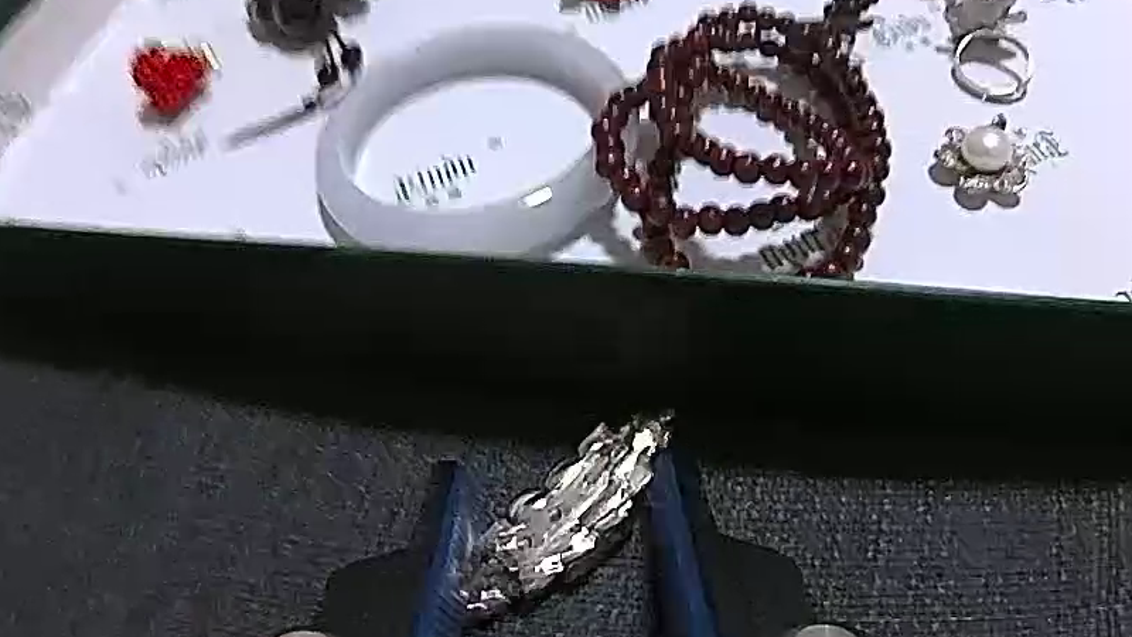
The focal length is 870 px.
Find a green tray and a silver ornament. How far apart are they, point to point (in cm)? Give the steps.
Green tray: pixel (624, 314), depth: about 11.9 cm
Silver ornament: pixel (575, 513), depth: about 12.5 cm
Gap in the image plane: about 3.1 cm
Depth gap = 12.5 - 11.9 = 0.6 cm
Straight-line distance = sqrt(gap in the image plane^2 + depth gap^2) = sqrt(3.1^2 + 0.6^2) = 3.2 cm
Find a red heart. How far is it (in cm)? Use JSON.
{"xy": [171, 74], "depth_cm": 20.4}
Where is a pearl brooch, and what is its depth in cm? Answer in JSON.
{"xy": [985, 159], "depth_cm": 16.0}
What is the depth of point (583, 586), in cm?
12.3
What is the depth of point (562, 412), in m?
0.142
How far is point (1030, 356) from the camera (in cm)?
11.0
